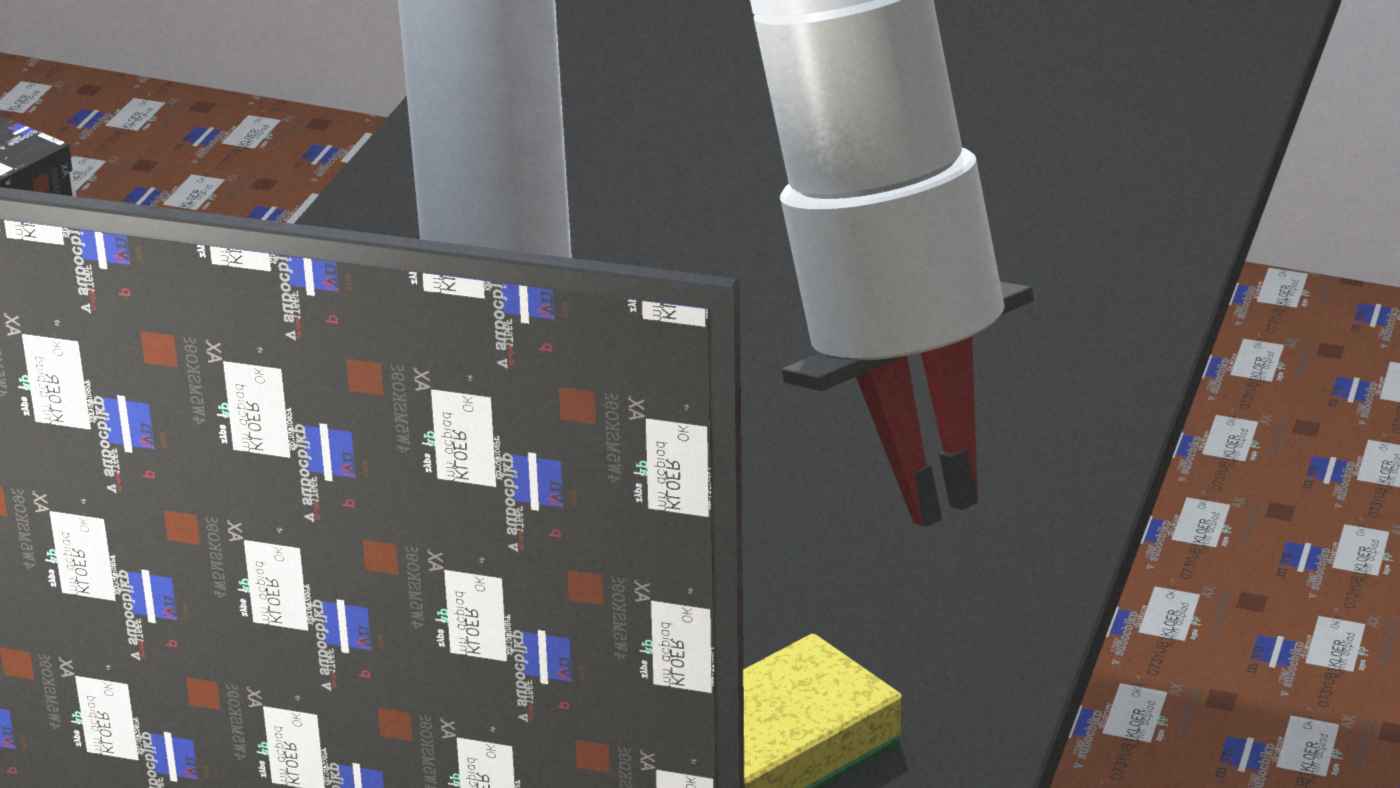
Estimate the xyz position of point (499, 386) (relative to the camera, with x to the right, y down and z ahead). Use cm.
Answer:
(-7.1, -0.3, 110.5)

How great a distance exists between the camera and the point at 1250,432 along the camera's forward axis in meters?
3.550

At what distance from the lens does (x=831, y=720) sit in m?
1.580

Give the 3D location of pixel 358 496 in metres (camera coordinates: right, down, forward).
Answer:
(-0.125, 0.037, 1.149)

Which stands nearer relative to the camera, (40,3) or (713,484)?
(713,484)

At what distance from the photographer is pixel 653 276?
1.066 metres

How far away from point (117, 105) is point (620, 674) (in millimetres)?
3231

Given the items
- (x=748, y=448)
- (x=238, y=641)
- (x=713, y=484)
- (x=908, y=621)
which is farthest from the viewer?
(x=748, y=448)

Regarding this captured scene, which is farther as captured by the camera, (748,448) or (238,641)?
(748,448)

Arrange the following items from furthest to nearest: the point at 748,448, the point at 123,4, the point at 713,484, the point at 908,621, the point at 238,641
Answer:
1. the point at 123,4
2. the point at 748,448
3. the point at 908,621
4. the point at 238,641
5. the point at 713,484

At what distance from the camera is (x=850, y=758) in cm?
159.1

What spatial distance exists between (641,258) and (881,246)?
908 mm

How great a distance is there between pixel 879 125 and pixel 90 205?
0.282 m

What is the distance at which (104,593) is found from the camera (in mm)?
1208

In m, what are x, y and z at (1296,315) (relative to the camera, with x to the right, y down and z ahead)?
(0.714, -0.094, 3.759)

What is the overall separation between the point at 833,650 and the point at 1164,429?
32.7 centimetres

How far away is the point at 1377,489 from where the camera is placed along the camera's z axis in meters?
3.451

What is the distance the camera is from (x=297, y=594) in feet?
3.878

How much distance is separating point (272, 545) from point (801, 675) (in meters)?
0.495

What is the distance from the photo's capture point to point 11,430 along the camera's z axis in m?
1.176

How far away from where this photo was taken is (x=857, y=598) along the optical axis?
5.648ft

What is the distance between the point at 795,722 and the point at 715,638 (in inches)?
17.59
